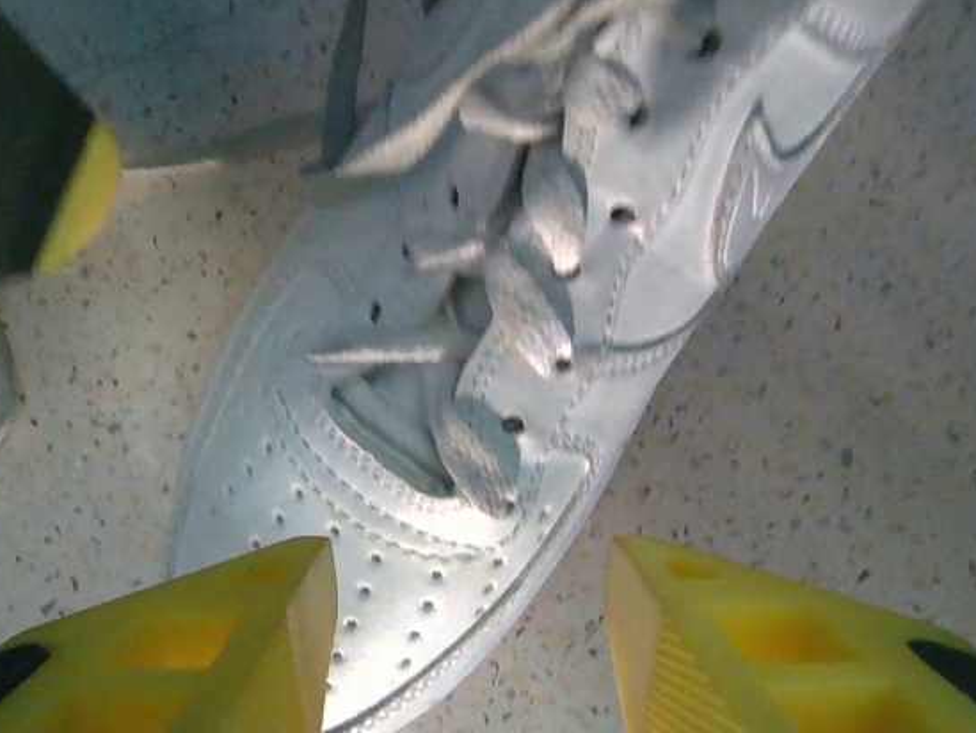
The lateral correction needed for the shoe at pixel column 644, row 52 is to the right.
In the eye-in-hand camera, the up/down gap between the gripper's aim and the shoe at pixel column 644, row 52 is six centimetres up.
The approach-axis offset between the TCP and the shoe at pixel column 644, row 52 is three centimetres.
